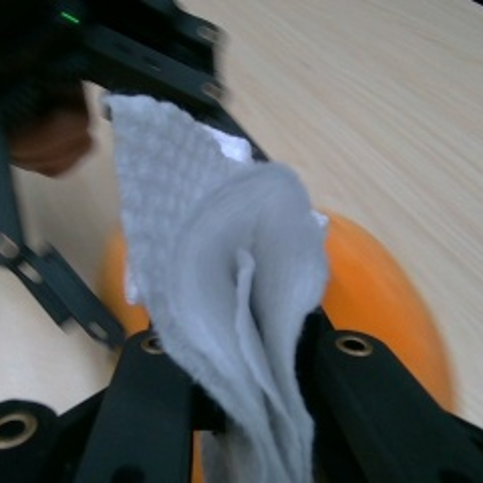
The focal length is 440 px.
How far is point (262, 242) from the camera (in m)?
0.080
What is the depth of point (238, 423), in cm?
7.0
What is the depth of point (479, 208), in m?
0.298
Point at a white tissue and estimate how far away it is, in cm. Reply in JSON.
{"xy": [224, 232], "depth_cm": 8.0}
